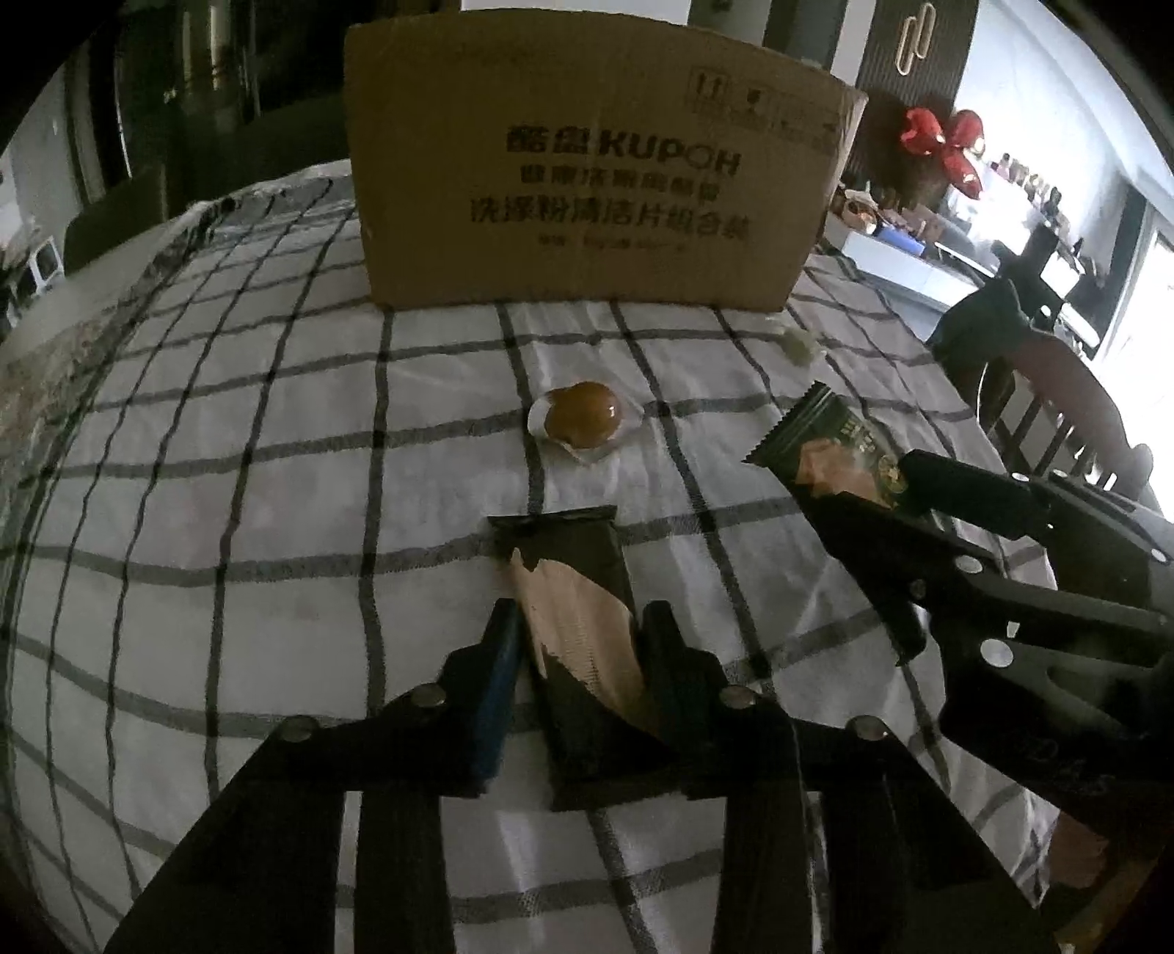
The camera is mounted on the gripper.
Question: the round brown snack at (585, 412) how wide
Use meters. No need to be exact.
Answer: Around 0.03m across.

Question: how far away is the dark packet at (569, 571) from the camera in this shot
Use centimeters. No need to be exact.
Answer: That's 13cm.

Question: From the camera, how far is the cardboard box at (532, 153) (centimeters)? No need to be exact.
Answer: 15cm or so.

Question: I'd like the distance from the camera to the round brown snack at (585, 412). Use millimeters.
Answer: It's about 162mm away.

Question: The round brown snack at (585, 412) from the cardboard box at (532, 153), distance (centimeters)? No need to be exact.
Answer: 12cm

